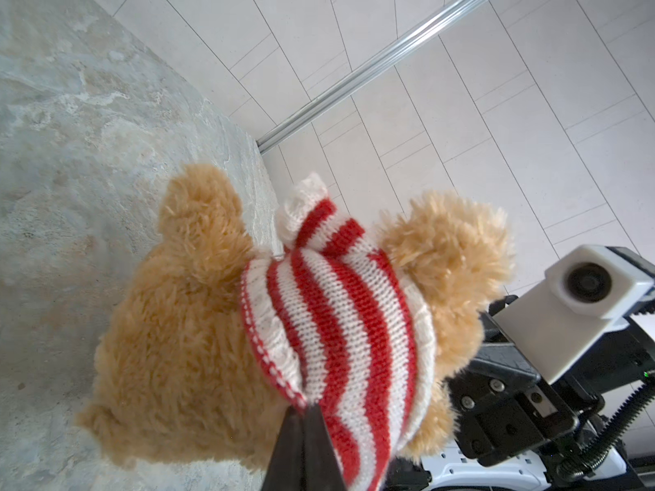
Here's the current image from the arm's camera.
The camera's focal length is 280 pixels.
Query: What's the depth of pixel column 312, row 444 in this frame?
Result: around 64 mm
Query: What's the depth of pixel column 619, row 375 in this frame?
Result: around 217 mm
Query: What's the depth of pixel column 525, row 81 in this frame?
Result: around 734 mm
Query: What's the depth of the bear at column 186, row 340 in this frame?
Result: around 105 mm
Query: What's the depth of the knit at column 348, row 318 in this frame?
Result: around 84 mm
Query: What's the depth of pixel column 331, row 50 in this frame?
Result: around 725 mm
